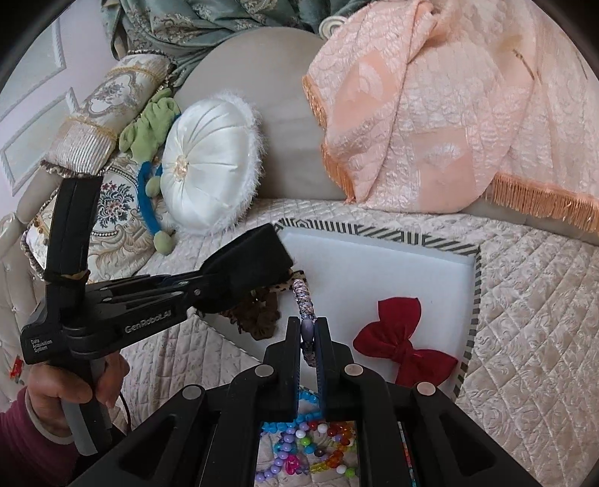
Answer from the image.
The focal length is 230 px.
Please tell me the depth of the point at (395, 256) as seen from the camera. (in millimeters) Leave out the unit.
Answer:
280
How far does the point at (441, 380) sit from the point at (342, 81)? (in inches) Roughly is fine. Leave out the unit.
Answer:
17
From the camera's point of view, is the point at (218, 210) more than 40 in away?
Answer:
Nope
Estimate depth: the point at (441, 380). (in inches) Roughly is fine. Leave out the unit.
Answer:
6
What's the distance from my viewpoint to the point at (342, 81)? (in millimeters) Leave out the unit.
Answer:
320
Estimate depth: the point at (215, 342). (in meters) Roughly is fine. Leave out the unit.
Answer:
0.27
